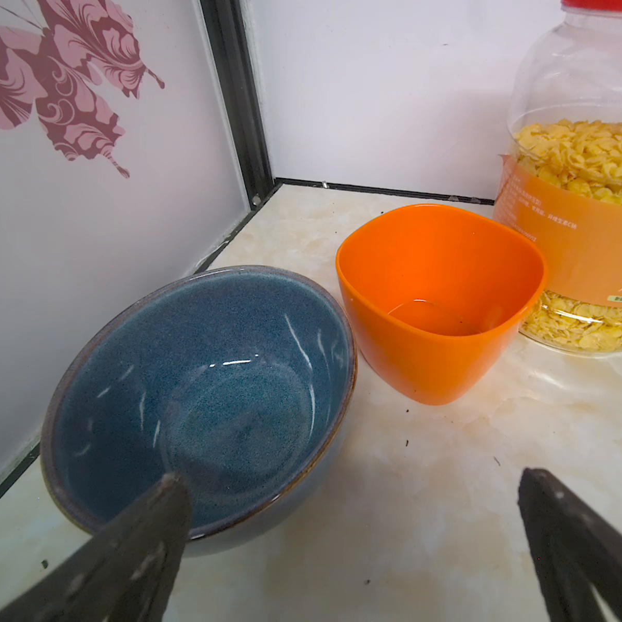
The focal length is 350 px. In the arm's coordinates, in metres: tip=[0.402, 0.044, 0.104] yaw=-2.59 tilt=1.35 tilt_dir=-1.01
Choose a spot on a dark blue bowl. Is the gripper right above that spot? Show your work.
Dark blue bowl: pixel (209, 387)
Going straight down, the gripper lands at: (355, 590)
Error right in the image ≈ -0.091 m
Error up in the image ≈ 0.093 m
Image right, in the arm's axes = (cos(yaw), sin(yaw)) = (cos(-2.59), sin(-2.59)) = (-0.852, -0.524)
Image up, in the arm's axes = (-sin(yaw), cos(yaw)) = (0.524, -0.852)
Move = error right * image right + error up * image up = -0.091 * (-0.852, -0.524) + 0.093 * (0.524, -0.852) = (0.126, -0.032) m
New position = tip + move = (0.402, 0.044) + (0.126, -0.032) = (0.528, 0.012) m
Length of the move = sqrt(0.126^2 + (-0.032)^2) = 0.130 m
Lined up (within 0.02 m)? 0.130 >= 0.02, so no
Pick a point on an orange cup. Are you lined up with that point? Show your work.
Orange cup: pixel (441, 275)
Going straight down, the gripper lands at: (355, 590)
Error right in the image ≈ 0.068 m
Error up in the image ≈ 0.175 m
Image right, in the arm's axes = (cos(yaw), sin(yaw)) = (cos(-2.59), sin(-2.59)) = (-0.852, -0.524)
Image up, in the arm's axes = (-sin(yaw), cos(yaw)) = (0.524, -0.852)
Move = error right * image right + error up * image up = 0.068 * (-0.852, -0.524) + 0.175 * (0.524, -0.852) = (0.034, -0.185) m
New position = tip + move = (0.402, 0.044) + (0.034, -0.185) = (0.436, -0.141) m
Length of the move = sqrt(0.034^2 + (-0.185)^2) = 0.188 m
Lined up (within 0.02 m)? 0.188 >= 0.02, so no
